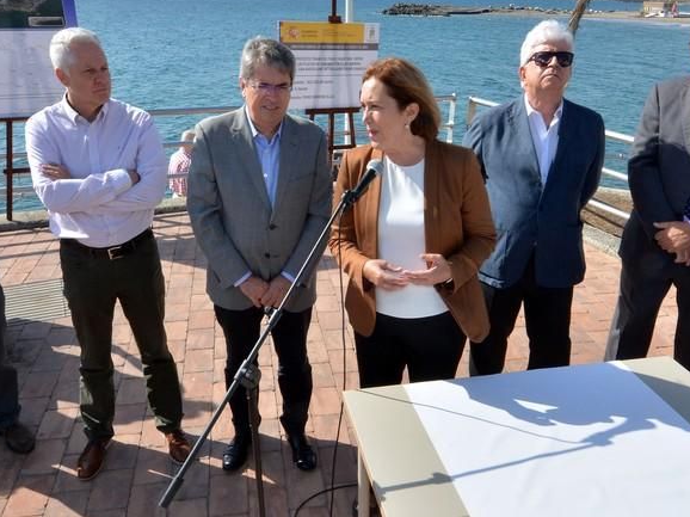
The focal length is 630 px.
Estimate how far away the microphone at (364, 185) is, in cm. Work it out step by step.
Opposite edges: (380, 160), (344, 205)
True size across the line of sight ≈ 15.5 cm
Apparent size = √((380 - 344)² + (205 - 160)²) = 58 px
Depth = focal length × true size / apparent size = 630 × 15.5 / 58 = 168.4 cm
